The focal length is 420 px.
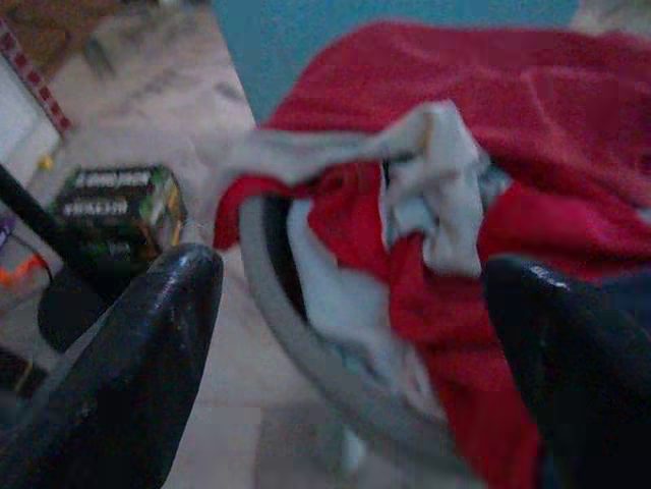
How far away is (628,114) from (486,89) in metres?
0.087

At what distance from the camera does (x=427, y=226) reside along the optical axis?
22.2 cm

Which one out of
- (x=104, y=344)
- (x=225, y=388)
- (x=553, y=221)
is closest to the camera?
(x=104, y=344)

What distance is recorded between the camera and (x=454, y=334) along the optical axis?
0.192 meters

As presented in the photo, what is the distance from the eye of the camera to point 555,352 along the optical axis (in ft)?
0.235

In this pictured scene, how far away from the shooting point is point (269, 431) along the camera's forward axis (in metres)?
0.721

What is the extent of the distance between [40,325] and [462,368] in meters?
0.968

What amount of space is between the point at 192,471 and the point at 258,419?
13.5 centimetres

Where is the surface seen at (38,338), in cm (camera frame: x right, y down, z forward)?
(-62.2, 20.2, 86.7)

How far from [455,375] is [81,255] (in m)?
0.863

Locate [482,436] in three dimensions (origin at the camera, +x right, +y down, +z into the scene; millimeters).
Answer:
(59, 73, 154)

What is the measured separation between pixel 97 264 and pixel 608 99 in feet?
3.083

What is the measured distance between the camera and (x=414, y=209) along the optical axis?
0.223 metres

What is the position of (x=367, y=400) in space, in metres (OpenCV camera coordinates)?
(0.018, 0.073, 0.190)

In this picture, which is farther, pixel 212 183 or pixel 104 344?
pixel 212 183

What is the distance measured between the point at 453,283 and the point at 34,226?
0.797 meters

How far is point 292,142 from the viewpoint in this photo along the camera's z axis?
0.263 metres

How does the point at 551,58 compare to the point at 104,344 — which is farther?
the point at 551,58

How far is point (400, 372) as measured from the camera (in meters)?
0.204

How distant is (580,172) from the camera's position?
217 mm

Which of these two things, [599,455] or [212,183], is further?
[212,183]

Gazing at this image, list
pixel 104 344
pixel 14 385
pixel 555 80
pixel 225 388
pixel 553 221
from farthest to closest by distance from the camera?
pixel 225 388 → pixel 14 385 → pixel 555 80 → pixel 553 221 → pixel 104 344

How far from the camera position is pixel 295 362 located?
0.679ft
